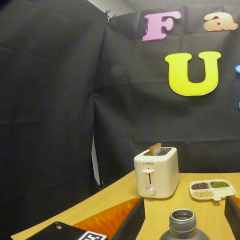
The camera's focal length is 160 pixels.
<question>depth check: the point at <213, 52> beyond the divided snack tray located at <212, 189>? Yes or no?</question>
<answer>Yes</answer>
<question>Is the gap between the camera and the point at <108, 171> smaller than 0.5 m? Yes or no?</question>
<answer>No</answer>
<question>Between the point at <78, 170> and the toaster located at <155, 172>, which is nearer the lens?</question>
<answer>toaster located at <155, 172></answer>
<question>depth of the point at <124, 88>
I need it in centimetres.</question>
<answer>93.0</answer>
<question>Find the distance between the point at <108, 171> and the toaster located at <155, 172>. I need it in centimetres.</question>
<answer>59.0</answer>
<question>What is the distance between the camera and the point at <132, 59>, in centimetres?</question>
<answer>92.2</answer>
